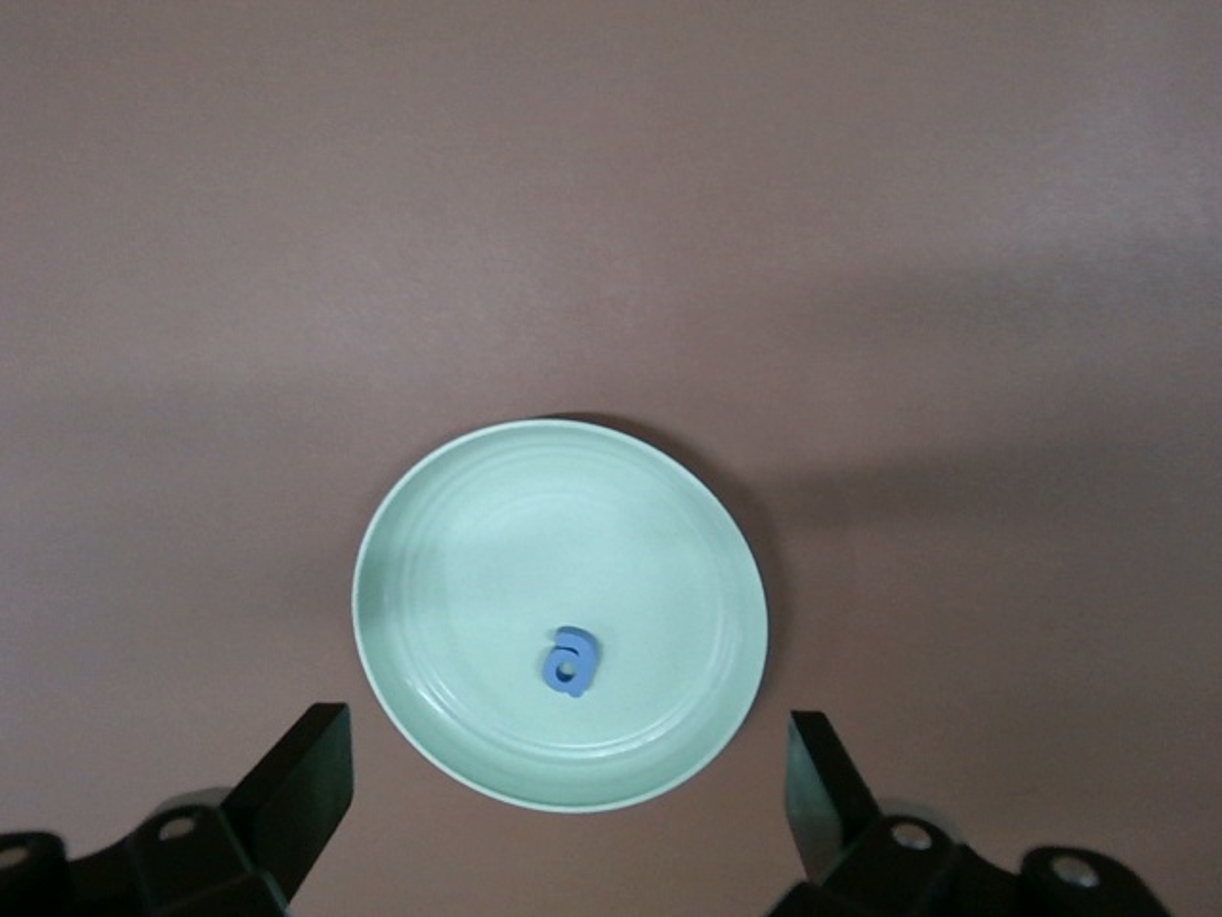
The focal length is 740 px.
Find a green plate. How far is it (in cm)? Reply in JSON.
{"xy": [531, 530], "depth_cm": 36.5}
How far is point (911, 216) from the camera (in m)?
0.320
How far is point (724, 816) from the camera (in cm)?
39.1
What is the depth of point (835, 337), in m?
0.334
